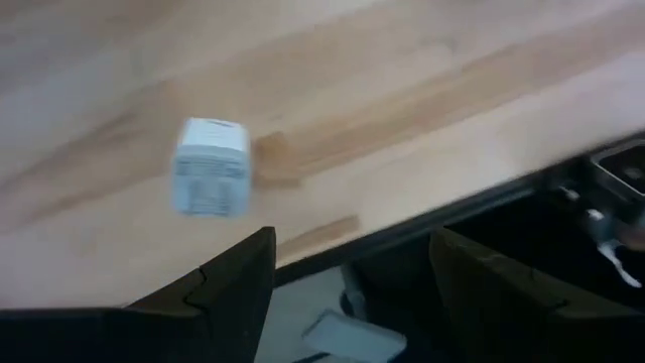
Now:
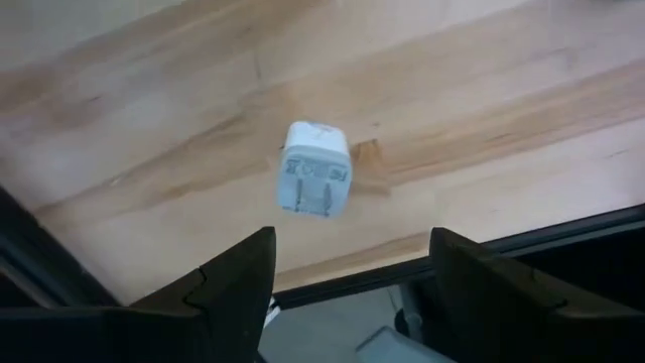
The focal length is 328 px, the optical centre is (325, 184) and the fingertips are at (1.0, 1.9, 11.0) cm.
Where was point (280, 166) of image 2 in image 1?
[171, 169]
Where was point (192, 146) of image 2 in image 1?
[76, 151]
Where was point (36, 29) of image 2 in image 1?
out of view
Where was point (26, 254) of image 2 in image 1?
out of view
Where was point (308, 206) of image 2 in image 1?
[205, 207]
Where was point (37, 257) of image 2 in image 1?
out of view
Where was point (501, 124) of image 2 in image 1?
[399, 110]
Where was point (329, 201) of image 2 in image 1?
[226, 200]
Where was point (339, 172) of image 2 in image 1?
[235, 170]
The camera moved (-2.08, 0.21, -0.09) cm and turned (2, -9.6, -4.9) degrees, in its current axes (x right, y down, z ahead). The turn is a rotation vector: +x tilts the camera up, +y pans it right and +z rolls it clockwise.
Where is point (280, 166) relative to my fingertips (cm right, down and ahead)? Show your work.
Match in image 1: (171, 169)
Lens distortion: small
With the camera's turn undone = (171, 169) rotated by (-2, 9.6, 4.9) degrees = (235, 171)
Shift in x = 235 - 280 = -45 px
Pixels from centre = 235 - 325 = -90 px
Depth = (focal length × move right - pixels from centre × move ahead) / shift = (328 × (-2.08) - (-90) × (-0.09)) / (-45) = (-682.24 - 8.1) / (-45) = -690.34 / (-45) = 15.3 cm
Right of the camera = (x - centre x) × depth / focal length = (280 - 325) × 15.3 / 328 = -2.1 cm
Down from the camera = (y - centre y) × depth / focal length = (166 - 184) × 15.3 / 328 = -0.8 cm
Offset = (right, down, depth) - fingertips = (-2.1, -0.8, 15.3) - (1.0, 1.9, 11.0) = (-3.1, -2.7, 4.3) cm
Between the fingers? no
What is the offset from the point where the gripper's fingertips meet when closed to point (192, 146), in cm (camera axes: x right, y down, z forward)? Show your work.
Match in image 1: (76, 151)
Lens distortion: small, but there's too little parallax to triangulate reliably
Depth ≈ 18.0 cm
Right of the camera = (x - centre x) × depth / focal length = (192 - 325) × 18.0 / 328 = -7.3 cm
Down from the camera = (y - centre y) × depth / focal length = (146 - 184) × 18.0 / 328 = -2.1 cm
Offset = (right, down, depth) - fingertips = (-7.3, -2.1, 18.0) - (1.0, 1.9, 11.0) = (-8.3, -4.0, 7.0) cm
Between the fingers? no
